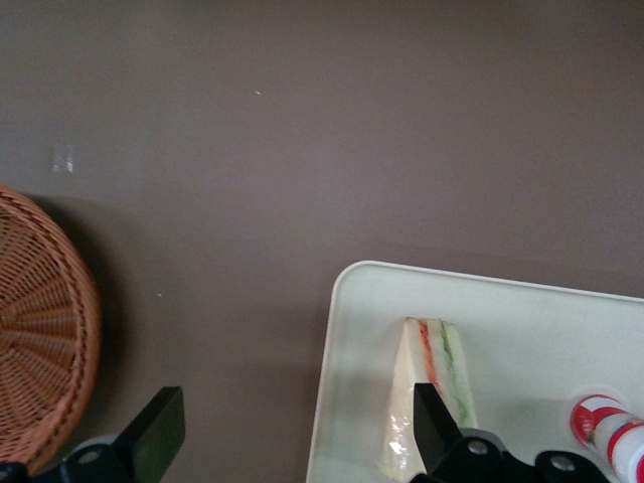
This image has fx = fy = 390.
Does the camera see the surface at (166, 299) from a shorter distance than the sandwich at (428, 367)?
Answer: Nope
the depth at the surface at (593, 378)?
Answer: Roughly 349 mm
i need the depth for the basket at (40, 333)
Answer: Roughly 382 mm
The surface at (464, 356): less than 190 mm from camera?
Answer: Nope
Is the gap between the camera and the surface at (417, 176) smaller than 600 mm?
Answer: Yep
Estimate the camera's range to the tray at (533, 322).
Answer: Roughly 354 mm
Estimate how far from the lens the surface at (192, 267) is.
Answer: Roughly 385 mm
